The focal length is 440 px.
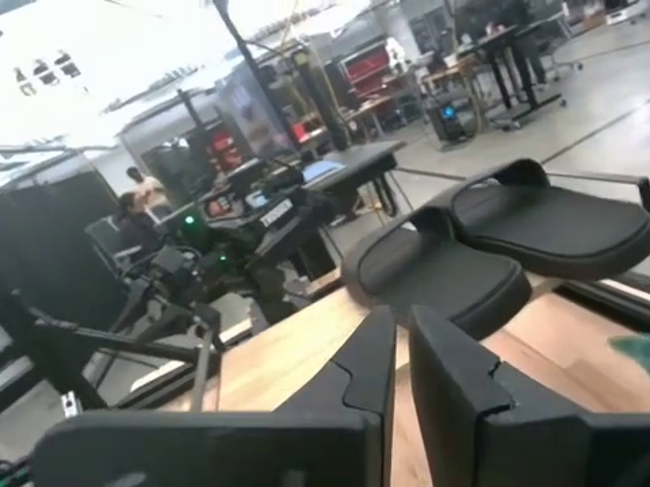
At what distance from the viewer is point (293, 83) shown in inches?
64.35

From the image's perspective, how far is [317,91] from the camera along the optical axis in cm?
164.2

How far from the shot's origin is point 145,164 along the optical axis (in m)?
4.38

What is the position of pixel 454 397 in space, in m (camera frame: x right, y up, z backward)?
(0.021, -0.025, -0.068)

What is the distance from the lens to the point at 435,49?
5447mm

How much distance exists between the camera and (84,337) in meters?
0.76

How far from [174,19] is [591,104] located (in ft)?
13.85

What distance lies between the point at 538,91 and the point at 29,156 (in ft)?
19.21

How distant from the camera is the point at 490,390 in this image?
0.06 m

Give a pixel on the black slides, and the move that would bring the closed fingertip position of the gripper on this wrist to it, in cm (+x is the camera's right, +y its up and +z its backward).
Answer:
(507, 244), offset (13.8, 1.9, -25.7)

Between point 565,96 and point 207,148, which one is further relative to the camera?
point 565,96

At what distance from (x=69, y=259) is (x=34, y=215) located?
1.486ft

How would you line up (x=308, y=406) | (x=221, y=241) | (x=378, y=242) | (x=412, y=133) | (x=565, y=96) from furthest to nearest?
1. (x=412, y=133)
2. (x=565, y=96)
3. (x=221, y=241)
4. (x=378, y=242)
5. (x=308, y=406)

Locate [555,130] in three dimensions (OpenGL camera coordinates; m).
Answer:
(2.304, 1.127, -4.196)

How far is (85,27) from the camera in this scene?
12.958 ft

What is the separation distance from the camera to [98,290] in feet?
13.63

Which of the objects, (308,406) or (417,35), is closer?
(308,406)

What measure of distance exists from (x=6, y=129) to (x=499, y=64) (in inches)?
210.15
